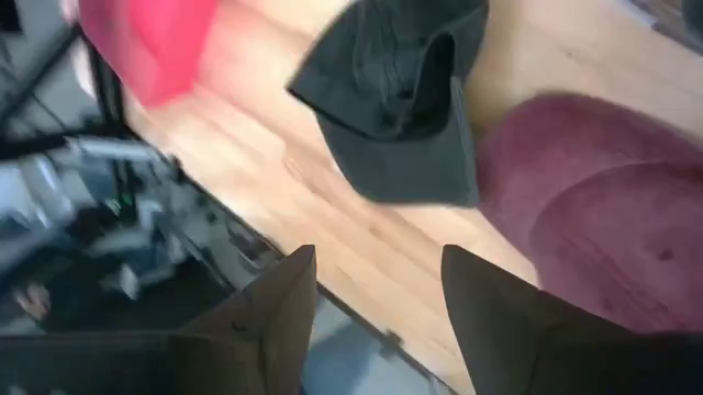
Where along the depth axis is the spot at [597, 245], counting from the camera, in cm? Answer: 25.0 cm or so.
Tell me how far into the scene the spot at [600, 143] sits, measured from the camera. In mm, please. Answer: Its depth is about 247 mm.
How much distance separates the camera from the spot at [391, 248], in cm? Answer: Looks like 44.6 cm.
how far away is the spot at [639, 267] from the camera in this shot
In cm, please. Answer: I'd say 24.4 cm.
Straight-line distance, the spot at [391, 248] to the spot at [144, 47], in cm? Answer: My estimate is 49.5 cm.
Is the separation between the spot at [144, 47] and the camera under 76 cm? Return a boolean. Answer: true
